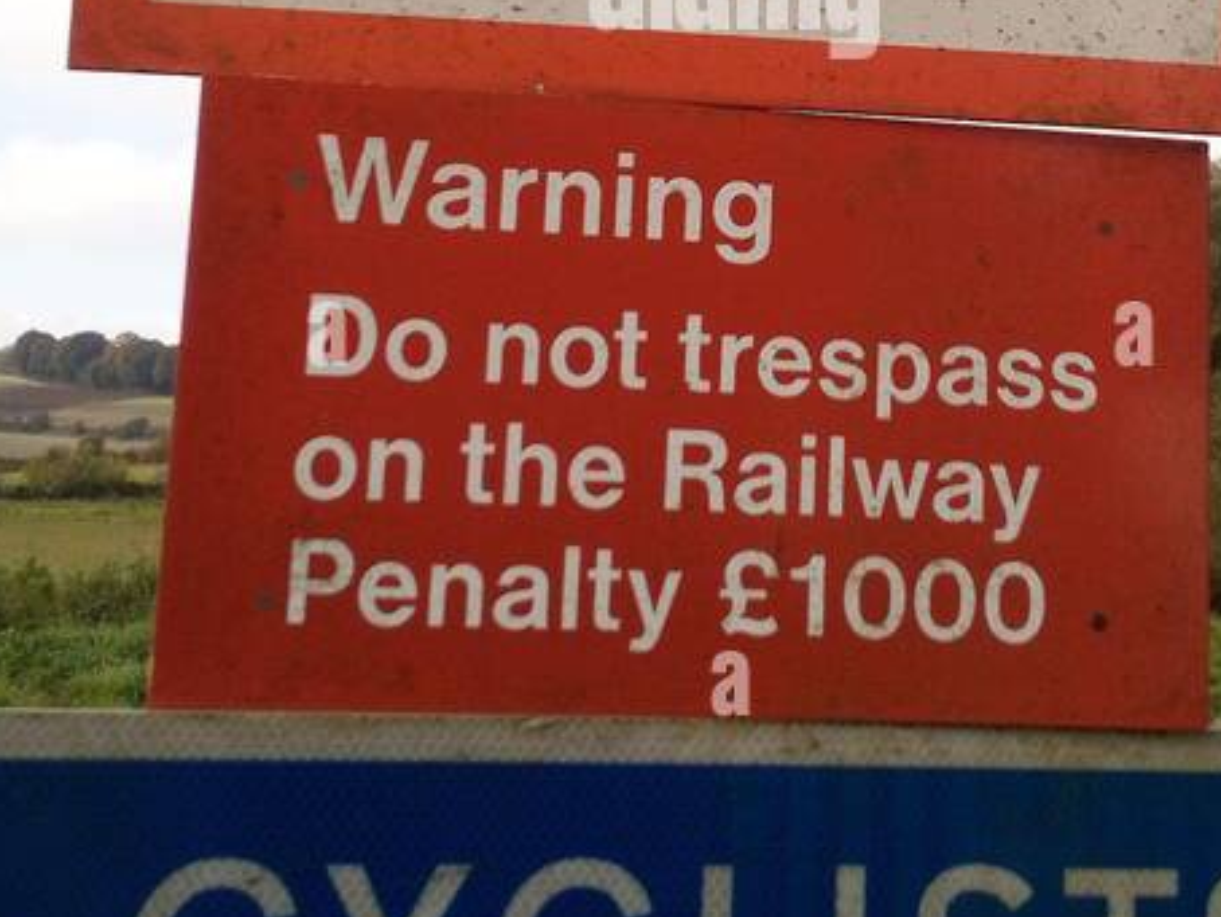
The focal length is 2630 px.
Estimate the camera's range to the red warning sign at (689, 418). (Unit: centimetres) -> 100.8
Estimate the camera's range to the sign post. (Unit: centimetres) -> 101.2
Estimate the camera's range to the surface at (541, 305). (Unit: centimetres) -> 100.2
